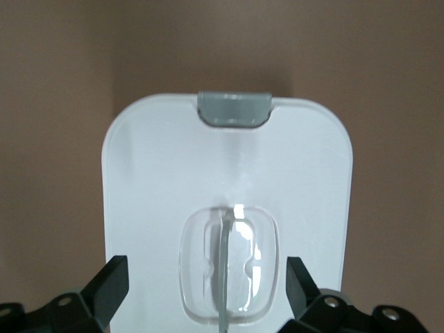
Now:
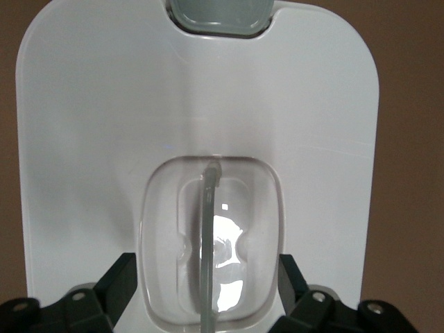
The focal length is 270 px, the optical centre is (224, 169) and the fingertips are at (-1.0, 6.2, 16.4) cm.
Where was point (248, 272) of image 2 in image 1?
[253, 285]
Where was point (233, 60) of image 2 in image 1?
[243, 143]
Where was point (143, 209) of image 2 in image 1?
[182, 242]
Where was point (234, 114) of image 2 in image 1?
[244, 179]
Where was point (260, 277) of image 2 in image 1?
[262, 288]
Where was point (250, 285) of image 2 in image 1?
[254, 293]
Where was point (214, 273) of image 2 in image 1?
[228, 284]
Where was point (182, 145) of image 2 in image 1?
[208, 200]
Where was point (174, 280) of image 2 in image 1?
[202, 289]
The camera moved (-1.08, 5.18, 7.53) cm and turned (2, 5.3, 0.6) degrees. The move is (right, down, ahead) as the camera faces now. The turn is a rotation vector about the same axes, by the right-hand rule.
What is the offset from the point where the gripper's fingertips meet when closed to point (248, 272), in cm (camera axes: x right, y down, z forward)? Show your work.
Same point in image 1: (253, 285)
Lens distortion: small
Corrected for the turn = (253, 285) rotated by (-2, -5.3, -0.6) degrees = (229, 295)
Parallax in y = 295 − 272 = 23 px
Pixels from centre = 295 − 169 = 126 px
Depth = (focal length × move down − pixels from centre × move ahead) ÷ parallax = (270 × 5.18 − 126 × 7.53) ÷ 23 = (1398.6 − 948.78) ÷ 23 = 449.82 ÷ 23 = 19.6 cm
Right of the camera = (x − centre x) × depth ÷ focal length = (248 − 224) × 19.6 ÷ 270 = 1.7 cm
Down from the camera = (y − centre y) × depth ÷ focal length = (272 − 169) × 19.6 ÷ 270 = 7.5 cm
Offset = (right, down, depth) − fingertips = (1.7, 7.5, 19.6) − (-1.0, 6.2, 16.4) = (2.7, 1.3, 3.2) cm
Would the fingertips close on that exact spot? no
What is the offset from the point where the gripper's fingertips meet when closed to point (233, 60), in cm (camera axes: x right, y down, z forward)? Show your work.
Same point in image 1: (243, 143)
Lens distortion: small
Corrected for the turn = (243, 143) rotated by (-2, -5.3, -0.6) degrees = (218, 152)
Parallax in y = 152 − 60 = 92 px
Pixels from centre = 152 − 169 = -17 px
Depth = (focal length × move down − pixels from centre × move ahead) ÷ parallax = (270 × 5.18 − (-17) × 7.53) ÷ 92 = (1398.6 − (-128.01)) ÷ 92 = 1526.61 ÷ 92 = 16.6 cm
Right of the camera = (x − centre x) × depth ÷ focal length = (233 − 224) × 16.6 ÷ 270 = 0.6 cm
Down from the camera = (y − centre y) × depth ÷ focal length = (60 − 169) × 16.6 ÷ 270 = -6.7 cm
Offset = (right, down, depth) − fingertips = (0.6, -6.7, 16.6) − (-1.0, 6.2, 16.4) = (1.6, -12.9, 0.2) cm
Would the fingertips close on that exact spot? no
